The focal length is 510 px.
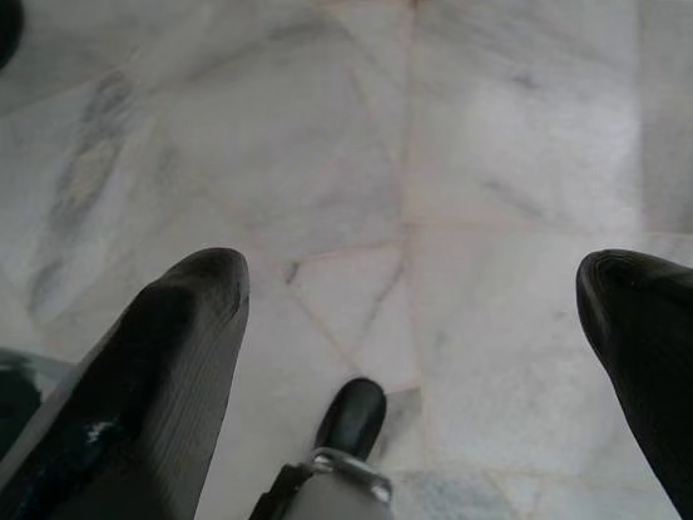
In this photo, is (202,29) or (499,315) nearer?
(499,315)

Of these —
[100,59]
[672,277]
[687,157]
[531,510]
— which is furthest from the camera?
[100,59]

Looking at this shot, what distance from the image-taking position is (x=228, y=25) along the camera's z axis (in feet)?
2.71

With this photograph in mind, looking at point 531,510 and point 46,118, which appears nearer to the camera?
point 531,510

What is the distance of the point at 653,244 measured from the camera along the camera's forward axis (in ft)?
2.30

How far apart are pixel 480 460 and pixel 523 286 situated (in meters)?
0.23

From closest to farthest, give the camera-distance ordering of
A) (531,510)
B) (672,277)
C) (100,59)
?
(672,277)
(531,510)
(100,59)

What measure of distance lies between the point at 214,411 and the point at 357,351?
60.6 centimetres

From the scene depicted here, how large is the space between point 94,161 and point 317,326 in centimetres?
44.6

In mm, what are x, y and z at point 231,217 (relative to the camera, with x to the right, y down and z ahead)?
(-167, -61, 732)

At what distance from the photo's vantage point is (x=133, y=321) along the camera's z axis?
66 mm

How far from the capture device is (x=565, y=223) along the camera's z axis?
2.320 ft

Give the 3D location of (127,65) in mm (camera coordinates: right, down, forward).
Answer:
(-361, -319, 828)

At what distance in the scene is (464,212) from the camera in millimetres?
711

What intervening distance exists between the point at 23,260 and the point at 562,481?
825 millimetres

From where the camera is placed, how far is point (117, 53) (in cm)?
83.3

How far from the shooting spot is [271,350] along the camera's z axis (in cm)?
69.1

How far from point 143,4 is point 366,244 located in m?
0.57

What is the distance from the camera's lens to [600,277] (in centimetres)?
9.2

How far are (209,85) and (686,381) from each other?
833mm

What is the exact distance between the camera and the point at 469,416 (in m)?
0.66

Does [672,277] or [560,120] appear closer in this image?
[672,277]

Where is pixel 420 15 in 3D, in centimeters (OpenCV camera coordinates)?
(11.3, -37.6, 78.1)
